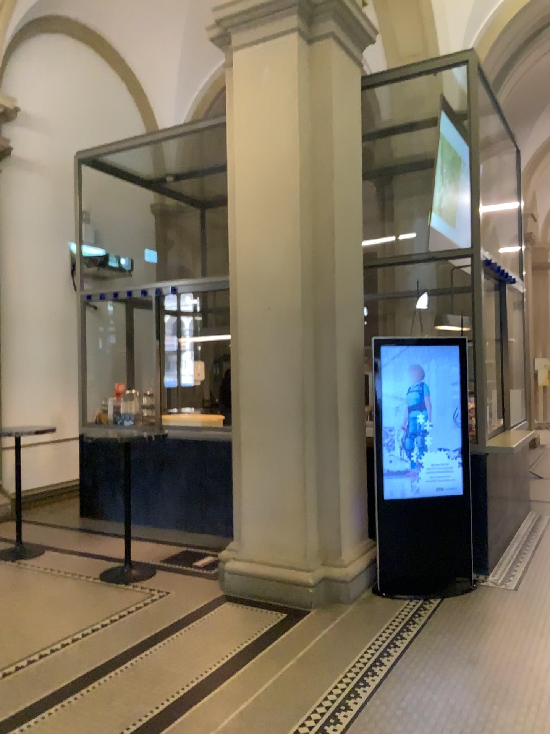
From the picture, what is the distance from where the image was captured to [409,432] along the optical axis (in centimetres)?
450

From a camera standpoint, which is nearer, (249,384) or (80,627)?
(80,627)

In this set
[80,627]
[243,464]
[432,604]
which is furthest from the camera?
[243,464]

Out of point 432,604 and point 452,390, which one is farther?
point 452,390

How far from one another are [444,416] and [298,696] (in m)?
2.30

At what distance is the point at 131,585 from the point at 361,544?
68.0 inches

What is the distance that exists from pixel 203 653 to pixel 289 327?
213cm

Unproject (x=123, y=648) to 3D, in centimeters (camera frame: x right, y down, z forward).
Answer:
(-87, 166, 353)

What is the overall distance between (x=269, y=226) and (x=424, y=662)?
2.93 meters

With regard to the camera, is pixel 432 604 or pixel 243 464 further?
pixel 243 464

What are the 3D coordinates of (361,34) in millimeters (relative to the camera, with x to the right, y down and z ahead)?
(651, -2422, 4582)

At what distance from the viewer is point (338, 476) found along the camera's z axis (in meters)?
4.37

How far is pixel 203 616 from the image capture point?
13.0 feet

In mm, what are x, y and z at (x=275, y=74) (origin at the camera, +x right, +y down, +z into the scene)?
(8, -2028, 4379)

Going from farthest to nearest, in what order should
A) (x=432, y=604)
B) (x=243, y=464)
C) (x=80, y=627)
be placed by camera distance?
1. (x=243, y=464)
2. (x=432, y=604)
3. (x=80, y=627)

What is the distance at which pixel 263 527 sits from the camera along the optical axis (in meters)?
4.41

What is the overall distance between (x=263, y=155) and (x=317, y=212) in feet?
1.94

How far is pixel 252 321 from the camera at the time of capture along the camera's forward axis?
4453mm

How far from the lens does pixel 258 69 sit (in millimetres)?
4457

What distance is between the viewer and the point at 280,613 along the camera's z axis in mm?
4000

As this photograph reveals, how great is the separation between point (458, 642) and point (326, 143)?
11.0 feet

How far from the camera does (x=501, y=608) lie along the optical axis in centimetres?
401

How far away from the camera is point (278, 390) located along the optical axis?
170 inches
